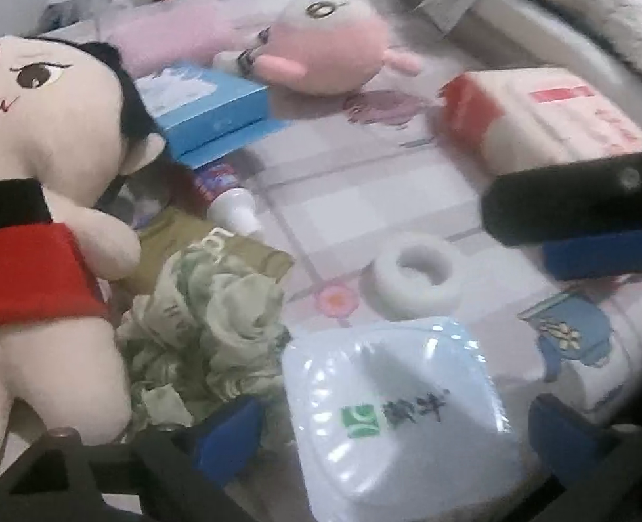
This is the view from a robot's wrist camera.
Distance to the scrunchie seen at (201,326) exceeds distance to the cup seen at (398,424) by how much in millimetres?
43
Does the gap between the lens and the surface at (298,4) exceed 140 mm? Reply YES or NO.
YES
Who is nearer to the camera, the surface at (507,18) or the tape roll seen at (417,276)?
tape roll seen at (417,276)
What's the camera's distance to the bed seen at (325,194) in millimetres?
291
Does the gap between the lens and the surface at (392,238) exceed 570 mm? Reply YES or NO.
NO
How far is the surface at (75,202) from me, looking through this camera in millimetres?
202
